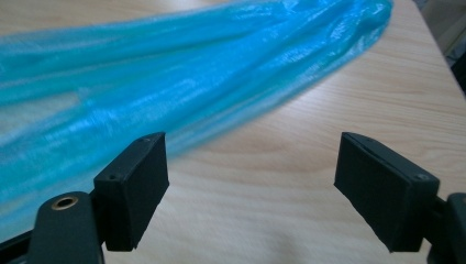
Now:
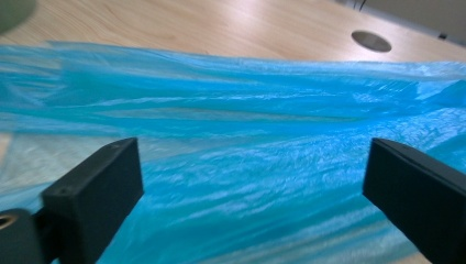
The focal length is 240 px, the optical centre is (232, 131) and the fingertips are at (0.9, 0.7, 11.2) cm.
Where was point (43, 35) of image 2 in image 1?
out of view
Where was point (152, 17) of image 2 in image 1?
[40, 6]
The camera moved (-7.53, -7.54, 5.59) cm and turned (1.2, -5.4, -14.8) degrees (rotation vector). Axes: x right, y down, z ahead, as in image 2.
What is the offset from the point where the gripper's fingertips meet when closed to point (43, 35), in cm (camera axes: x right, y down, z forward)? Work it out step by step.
Match in image 1: out of view, so can't triangulate
Estimated depth ~ 21.4 cm
Right of the camera ~ -17.1 cm
Down from the camera ~ -8.7 cm
Offset = (right, down, depth) - fingertips = (-17.1, -8.7, 21.4) - (0.9, 0.7, 11.2) = (-18.0, -9.4, 10.2) cm
Between the fingers? no
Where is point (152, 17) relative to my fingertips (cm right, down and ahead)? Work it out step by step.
Match in image 1: (40, 6)
Lens distortion: small
Without the rotation = (40, 6) rotated by (-1.2, 5.4, 14.8) degrees = (110, -19)
Parallax in x = 110 - 152 = -42 px
Pixels from centre = 110 - 232 = -122 px
Depth = (focal length * move right - pixels from centre * move ahead) / parallax = (240 * (-7.53) - (-122) * 5.59) / (-42) = (-1807.2 - (-681.98)) / (-42) = -1125.22 / (-42) = 26.8 cm
Right of the camera ~ -9.1 cm
Down from the camera ~ -13.0 cm
Offset = (right, down, depth) - fingertips = (-9.1, -13.0, 26.8) - (0.9, 0.7, 11.2) = (-10.0, -13.7, 15.6) cm
Between the fingers? no
